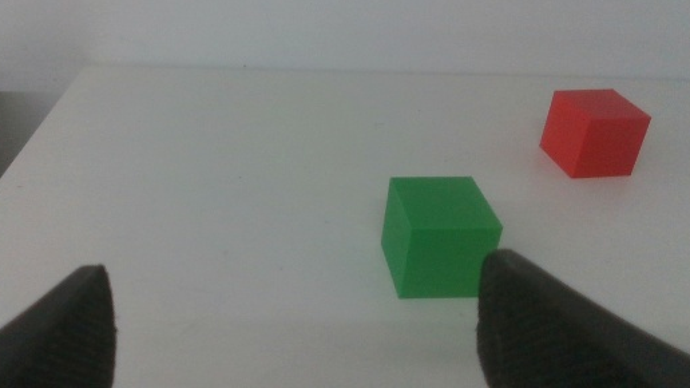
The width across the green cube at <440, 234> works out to 7.3 cm.
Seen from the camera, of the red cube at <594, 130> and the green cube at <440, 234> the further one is the red cube.
